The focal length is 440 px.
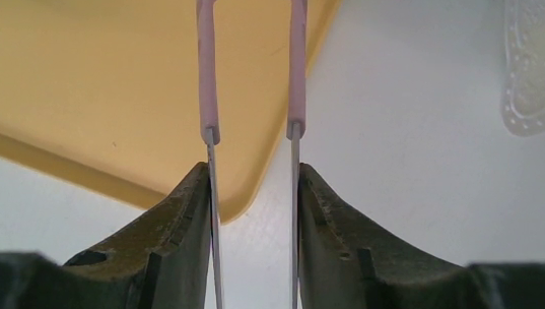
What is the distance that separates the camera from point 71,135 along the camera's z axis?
26.2 cm

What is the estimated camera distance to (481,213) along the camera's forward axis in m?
0.286

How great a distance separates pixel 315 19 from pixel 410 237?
0.153m

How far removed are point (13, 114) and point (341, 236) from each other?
243mm

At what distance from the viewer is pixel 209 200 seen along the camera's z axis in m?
0.117

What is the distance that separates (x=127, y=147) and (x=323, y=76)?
0.126 m

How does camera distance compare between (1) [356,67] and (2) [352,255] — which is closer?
(2) [352,255]

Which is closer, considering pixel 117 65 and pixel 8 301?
pixel 8 301

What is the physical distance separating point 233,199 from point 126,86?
0.095 meters

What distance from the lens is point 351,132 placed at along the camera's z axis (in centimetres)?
26.5

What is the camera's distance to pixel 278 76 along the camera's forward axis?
0.251 metres

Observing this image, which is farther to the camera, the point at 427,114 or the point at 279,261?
the point at 279,261

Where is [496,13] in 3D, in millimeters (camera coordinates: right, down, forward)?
(125, -79, 242)

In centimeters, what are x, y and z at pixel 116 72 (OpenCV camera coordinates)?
(-9.1, -4.8, 24.9)

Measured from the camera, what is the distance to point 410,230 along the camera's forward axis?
0.949 feet

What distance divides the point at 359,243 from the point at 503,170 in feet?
0.754

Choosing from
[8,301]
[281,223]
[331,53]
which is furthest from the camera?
[281,223]

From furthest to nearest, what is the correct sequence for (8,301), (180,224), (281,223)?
(281,223)
(180,224)
(8,301)

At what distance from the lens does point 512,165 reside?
27.4 centimetres

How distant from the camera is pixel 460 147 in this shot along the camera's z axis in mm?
270

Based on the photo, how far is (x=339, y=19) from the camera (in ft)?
0.791

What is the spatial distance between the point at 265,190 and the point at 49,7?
16.5 centimetres

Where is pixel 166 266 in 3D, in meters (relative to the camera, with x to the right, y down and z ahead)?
(-0.016, 0.017, 0.068)
